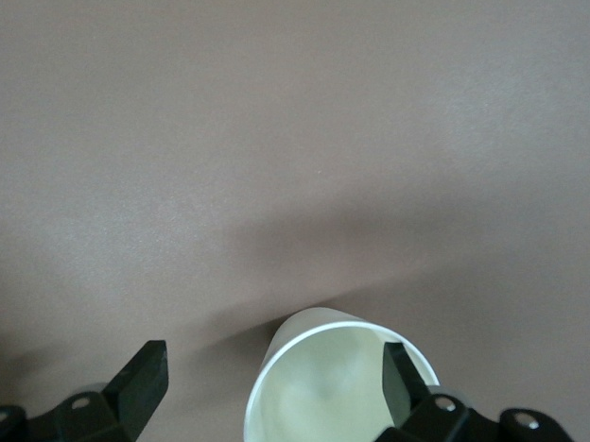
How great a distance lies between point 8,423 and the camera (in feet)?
0.321

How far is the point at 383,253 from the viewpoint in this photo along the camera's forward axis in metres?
0.221

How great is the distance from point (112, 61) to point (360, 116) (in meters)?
0.149

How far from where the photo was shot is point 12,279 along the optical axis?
208 mm

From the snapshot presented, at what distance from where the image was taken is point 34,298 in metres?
0.208

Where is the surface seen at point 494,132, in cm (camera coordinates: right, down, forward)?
(12.5, -5.5, 22.6)

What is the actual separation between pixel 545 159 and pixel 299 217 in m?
0.160

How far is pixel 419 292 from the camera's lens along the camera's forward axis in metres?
0.221

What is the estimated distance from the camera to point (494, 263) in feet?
0.736

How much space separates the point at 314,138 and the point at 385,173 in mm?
48

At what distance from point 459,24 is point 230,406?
10.70 inches

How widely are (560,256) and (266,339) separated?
0.190m

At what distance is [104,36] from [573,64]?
0.289 metres

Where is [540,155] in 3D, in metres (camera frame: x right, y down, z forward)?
(0.154, -0.041, 0.228)

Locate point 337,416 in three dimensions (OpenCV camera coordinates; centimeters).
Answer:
(2.3, 10.8, 19.9)

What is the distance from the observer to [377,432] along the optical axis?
0.585 ft

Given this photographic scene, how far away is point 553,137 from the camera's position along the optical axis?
0.749ft

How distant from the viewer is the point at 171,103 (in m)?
0.215
